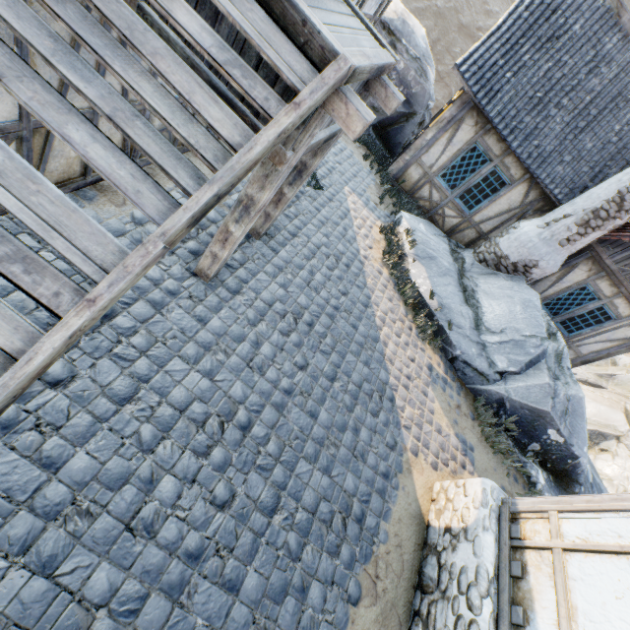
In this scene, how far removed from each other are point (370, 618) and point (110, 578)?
2.90 metres

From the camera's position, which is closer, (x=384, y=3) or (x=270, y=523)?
(x=270, y=523)

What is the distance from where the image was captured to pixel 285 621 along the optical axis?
10.3ft

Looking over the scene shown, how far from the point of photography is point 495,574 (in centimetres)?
375

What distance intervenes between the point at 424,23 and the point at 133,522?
46118 millimetres

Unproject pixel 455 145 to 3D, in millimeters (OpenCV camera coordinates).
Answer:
(3942, -4772, 8852)

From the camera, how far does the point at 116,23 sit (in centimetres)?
188

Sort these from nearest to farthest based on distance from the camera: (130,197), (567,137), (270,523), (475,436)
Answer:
(130,197) → (270,523) → (475,436) → (567,137)

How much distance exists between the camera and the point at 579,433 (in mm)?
6953

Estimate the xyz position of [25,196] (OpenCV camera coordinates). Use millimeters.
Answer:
(-1636, -669, 1777)

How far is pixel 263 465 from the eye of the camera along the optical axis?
3709mm

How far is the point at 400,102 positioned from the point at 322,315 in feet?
10.5

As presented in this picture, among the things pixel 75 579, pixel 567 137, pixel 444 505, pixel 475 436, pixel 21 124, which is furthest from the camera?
pixel 567 137

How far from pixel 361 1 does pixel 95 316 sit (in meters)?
8.32

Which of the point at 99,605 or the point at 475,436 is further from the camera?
the point at 475,436

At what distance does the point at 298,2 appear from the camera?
7.04 feet

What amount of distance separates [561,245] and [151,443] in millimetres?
9965

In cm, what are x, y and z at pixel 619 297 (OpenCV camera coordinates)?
(870, -49, 899)

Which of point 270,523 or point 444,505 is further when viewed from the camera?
point 444,505

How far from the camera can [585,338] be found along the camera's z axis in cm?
1002

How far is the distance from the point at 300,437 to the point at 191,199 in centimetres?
326

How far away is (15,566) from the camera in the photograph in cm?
230

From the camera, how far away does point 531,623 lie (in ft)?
10.7
